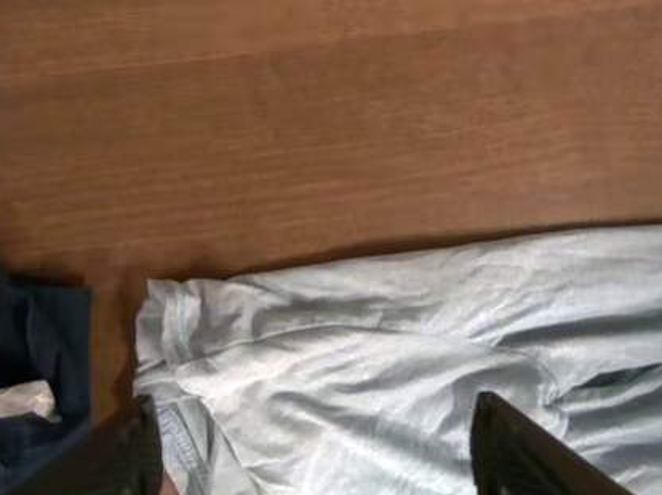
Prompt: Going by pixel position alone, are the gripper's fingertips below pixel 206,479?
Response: no

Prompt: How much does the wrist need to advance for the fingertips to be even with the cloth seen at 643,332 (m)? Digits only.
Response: 0.208

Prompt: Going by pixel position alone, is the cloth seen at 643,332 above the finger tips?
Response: yes

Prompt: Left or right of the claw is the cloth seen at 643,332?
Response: right

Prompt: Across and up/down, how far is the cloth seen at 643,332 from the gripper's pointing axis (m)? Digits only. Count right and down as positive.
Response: (0.214, 0.135)

